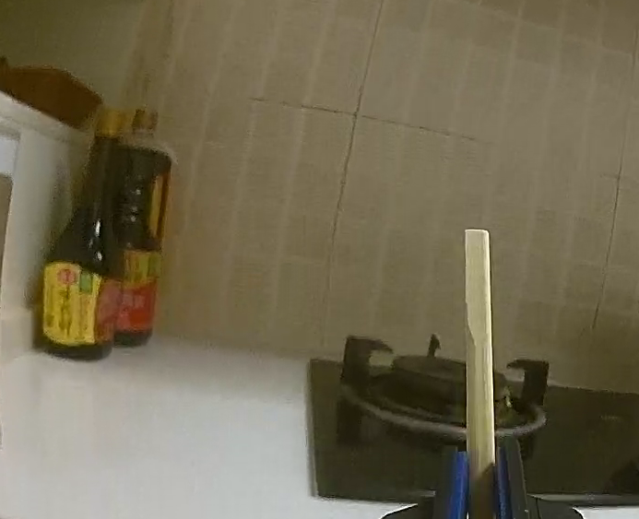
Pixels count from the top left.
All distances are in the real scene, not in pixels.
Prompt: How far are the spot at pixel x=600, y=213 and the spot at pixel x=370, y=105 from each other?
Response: 408 millimeters.

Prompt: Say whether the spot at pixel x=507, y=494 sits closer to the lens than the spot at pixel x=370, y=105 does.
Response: Yes.

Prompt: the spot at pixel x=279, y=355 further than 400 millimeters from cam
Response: Yes.

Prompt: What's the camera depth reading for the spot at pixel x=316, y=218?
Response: 829 millimeters.

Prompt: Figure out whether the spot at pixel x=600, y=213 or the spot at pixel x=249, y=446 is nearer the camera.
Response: The spot at pixel x=249, y=446.

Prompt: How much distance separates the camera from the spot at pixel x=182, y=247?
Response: 825 millimeters.

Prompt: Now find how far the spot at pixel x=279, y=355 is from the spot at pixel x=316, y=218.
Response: 206 millimeters.

